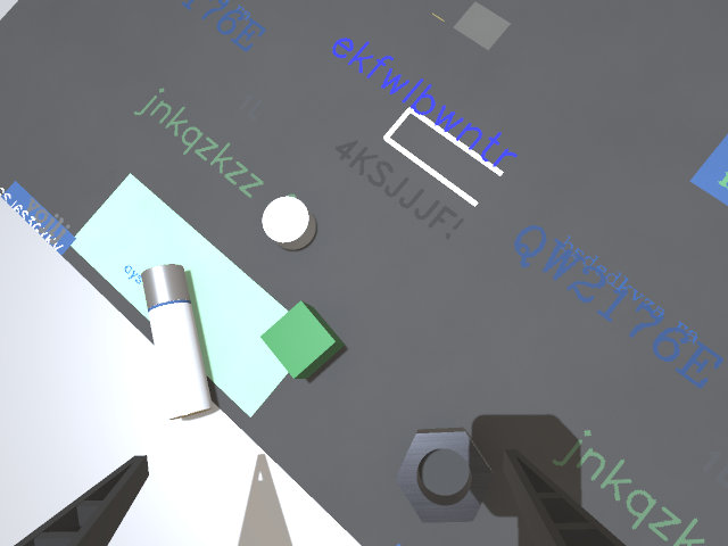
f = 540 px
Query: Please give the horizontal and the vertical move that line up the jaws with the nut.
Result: 3.6 centimeters to the right; 4.7 centimeters down
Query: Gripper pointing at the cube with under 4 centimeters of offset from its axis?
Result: yes
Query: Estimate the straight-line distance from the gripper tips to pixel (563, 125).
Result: approx. 17.9 centimeters
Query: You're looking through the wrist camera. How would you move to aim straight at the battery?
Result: 6.8 centimeters to the left; 0.4 centimeters up
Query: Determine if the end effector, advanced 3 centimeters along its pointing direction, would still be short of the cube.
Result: yes
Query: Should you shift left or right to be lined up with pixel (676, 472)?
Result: right
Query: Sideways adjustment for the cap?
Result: 2.1 centimeters to the left
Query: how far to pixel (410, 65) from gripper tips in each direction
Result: 3.3 centimeters to the right; 12.1 centimeters up; 13.9 centimeters forward
